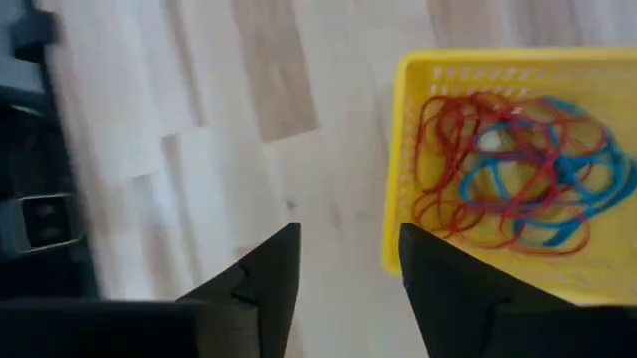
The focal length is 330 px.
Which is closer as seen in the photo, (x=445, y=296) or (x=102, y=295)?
(x=445, y=296)

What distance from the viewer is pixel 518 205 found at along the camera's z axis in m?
0.197

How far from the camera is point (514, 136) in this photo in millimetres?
198

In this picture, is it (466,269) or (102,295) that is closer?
(466,269)

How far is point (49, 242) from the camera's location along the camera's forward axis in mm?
262

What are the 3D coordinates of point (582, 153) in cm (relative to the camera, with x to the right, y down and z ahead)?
(15.5, -1.5, 18.9)

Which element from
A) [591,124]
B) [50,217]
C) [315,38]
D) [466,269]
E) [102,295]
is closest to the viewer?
[466,269]

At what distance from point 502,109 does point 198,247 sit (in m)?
0.242

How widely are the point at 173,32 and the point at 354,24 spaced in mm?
147

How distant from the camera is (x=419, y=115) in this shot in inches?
8.22

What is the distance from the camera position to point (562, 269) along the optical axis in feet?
0.642

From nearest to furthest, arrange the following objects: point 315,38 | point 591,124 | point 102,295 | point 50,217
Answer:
point 591,124 < point 315,38 < point 50,217 < point 102,295

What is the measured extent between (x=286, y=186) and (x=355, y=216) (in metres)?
0.055

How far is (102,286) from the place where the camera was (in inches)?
11.66

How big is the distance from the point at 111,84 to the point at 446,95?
27.2 centimetres

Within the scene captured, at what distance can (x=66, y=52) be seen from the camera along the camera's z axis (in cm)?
29.2

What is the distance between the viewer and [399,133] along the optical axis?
0.161m

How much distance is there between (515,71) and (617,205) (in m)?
0.104

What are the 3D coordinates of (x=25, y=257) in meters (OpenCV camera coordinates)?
(-0.236, 0.063, 0.261)

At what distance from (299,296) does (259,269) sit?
187mm

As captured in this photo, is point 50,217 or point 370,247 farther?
point 50,217

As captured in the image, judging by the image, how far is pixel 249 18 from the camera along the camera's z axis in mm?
242

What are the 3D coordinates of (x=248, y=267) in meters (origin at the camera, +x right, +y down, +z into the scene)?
(-0.015, 0.019, 0.071)
